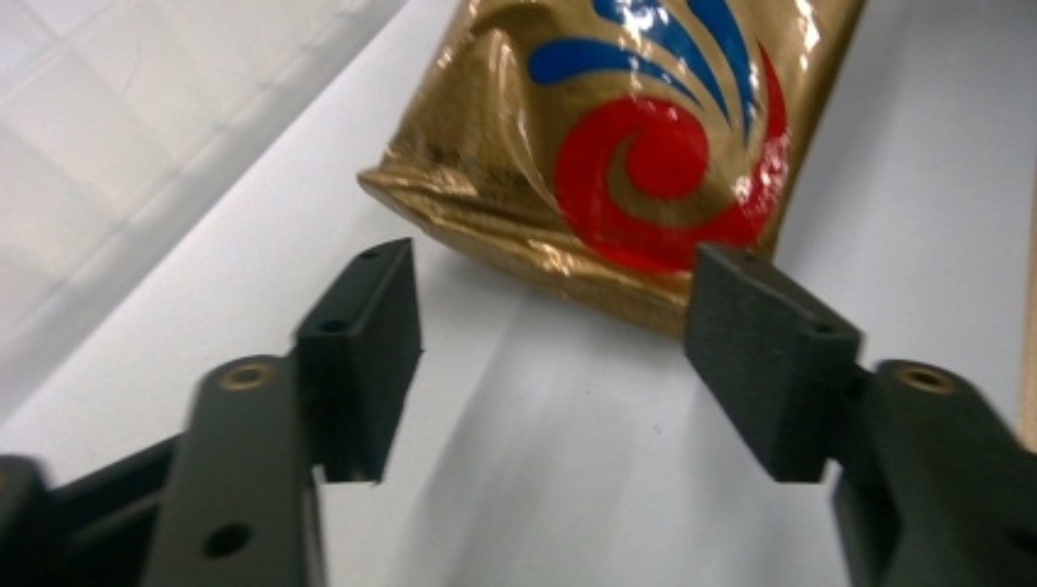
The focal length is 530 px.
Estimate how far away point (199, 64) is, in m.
0.173
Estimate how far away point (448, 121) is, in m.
0.125
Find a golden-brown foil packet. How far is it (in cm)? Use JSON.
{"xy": [595, 150], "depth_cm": 12.1}
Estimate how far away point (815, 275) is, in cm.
14.0
